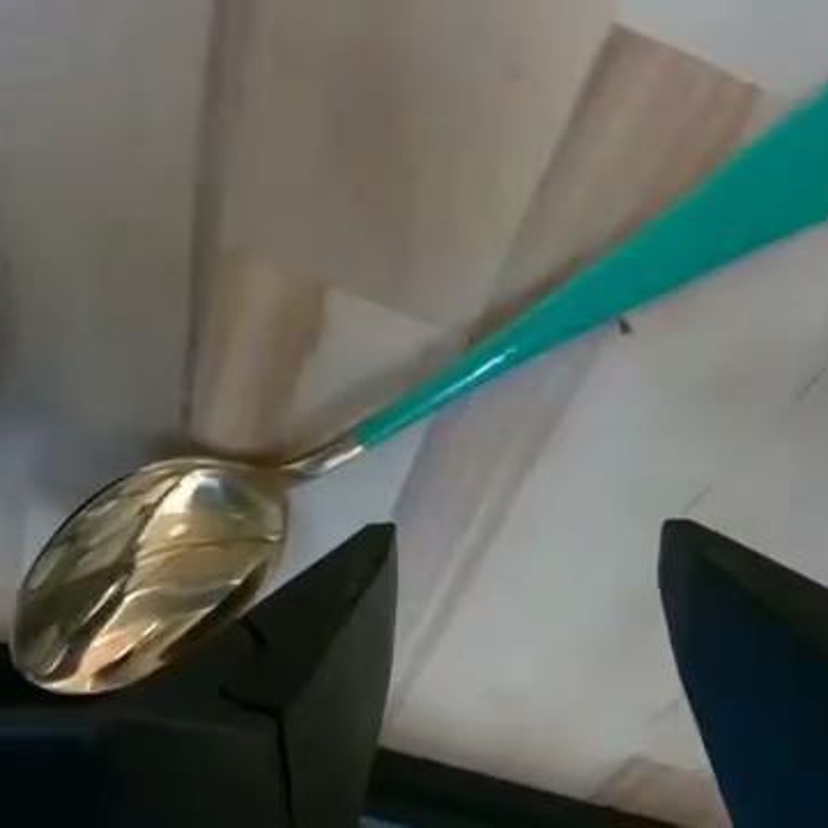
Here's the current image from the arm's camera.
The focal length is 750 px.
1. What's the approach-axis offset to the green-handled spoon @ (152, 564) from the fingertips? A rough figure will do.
Looks like 4 cm.
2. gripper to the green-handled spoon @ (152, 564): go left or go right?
I'm going with left.
